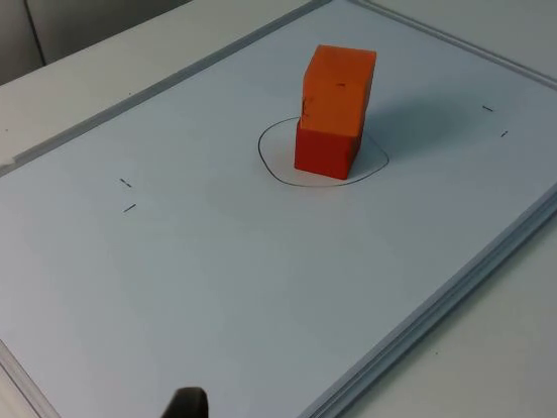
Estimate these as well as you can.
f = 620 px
As far as I can tell, the orange cube is 49.1 centimeters from the camera.
Tip to tip, the orange cube measures about 11.2 centimeters.
The orange cube measures 5.2 centimeters across.
